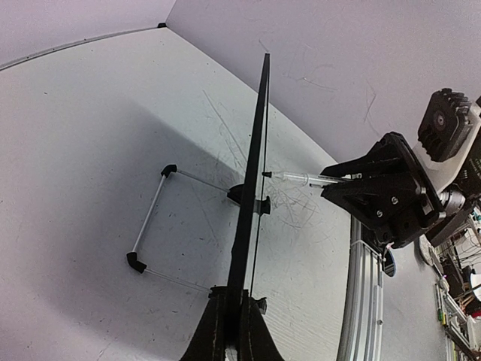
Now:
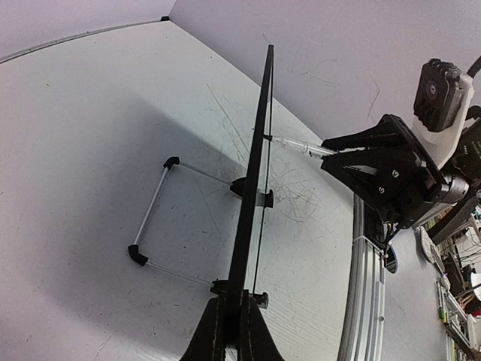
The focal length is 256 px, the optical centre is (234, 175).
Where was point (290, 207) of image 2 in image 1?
[287, 213]
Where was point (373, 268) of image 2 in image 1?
[370, 271]
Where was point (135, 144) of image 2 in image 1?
[133, 152]
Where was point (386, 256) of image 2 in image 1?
[384, 259]
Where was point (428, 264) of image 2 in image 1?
[426, 266]
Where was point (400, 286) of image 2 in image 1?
[399, 289]
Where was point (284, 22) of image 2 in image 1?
[280, 28]
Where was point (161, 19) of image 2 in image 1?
[158, 26]
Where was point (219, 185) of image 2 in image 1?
[216, 192]
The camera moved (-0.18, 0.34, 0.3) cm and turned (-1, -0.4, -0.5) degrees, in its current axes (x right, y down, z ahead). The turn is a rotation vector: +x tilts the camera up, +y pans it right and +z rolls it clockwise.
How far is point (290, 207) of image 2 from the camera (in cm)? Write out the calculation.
Same point in image 1: (287, 213)
Lens distortion: small
With the camera's turn undone = (287, 213) rotated by (1, 0.4, 0.5) degrees = (288, 209)
Disparity in x = 288 - 290 = -2 px, too small to triangulate
Depth ≈ 44.0 cm
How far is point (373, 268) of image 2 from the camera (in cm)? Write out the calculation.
Same point in image 1: (370, 271)
Lens distortion: too large to triangulate
Depth ≈ 45.4 cm
